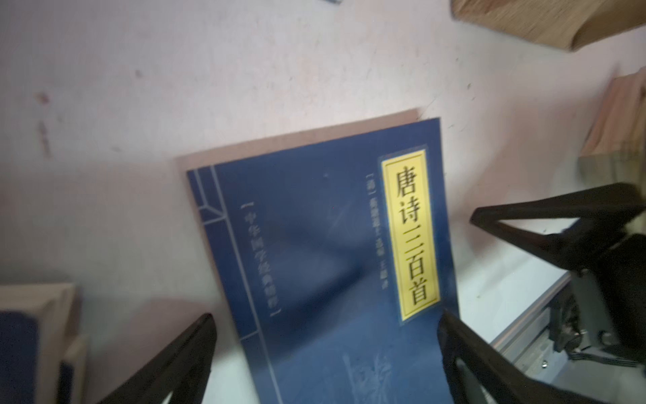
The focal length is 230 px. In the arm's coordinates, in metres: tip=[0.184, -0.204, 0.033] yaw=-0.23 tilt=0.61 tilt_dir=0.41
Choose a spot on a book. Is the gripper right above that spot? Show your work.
Book: pixel (332, 262)
Going straight down, the gripper lands at: (302, 299)
Error right in the image ≈ 0.017 m
Error up in the image ≈ 0.015 m
Image right, in the arm's axes = (cos(yaw), sin(yaw)) = (cos(-0.23), sin(-0.23)) = (0.974, -0.228)
Image up, in the arm's axes = (-sin(yaw), cos(yaw)) = (0.228, 0.974)
Move = error right * image right + error up * image up = 0.017 * (0.974, -0.228) + 0.015 * (0.228, 0.974) = (0.020, 0.011) m
New position = tip + move = (0.184, -0.204) + (0.020, 0.011) = (0.204, -0.193) m
Distance to move = sqrt(0.020^2 + 0.011^2) = 0.023 m
Lined up (within 0.02 m)? 0.023 >= 0.02, so no
